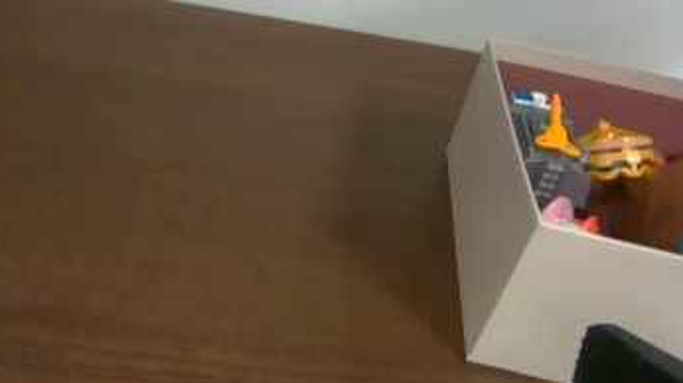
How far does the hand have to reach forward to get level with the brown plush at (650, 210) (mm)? roughly 233 millimeters
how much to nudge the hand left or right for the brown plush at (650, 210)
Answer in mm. 210 millimeters to the right
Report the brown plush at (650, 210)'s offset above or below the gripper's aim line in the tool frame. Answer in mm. 123 millimeters down
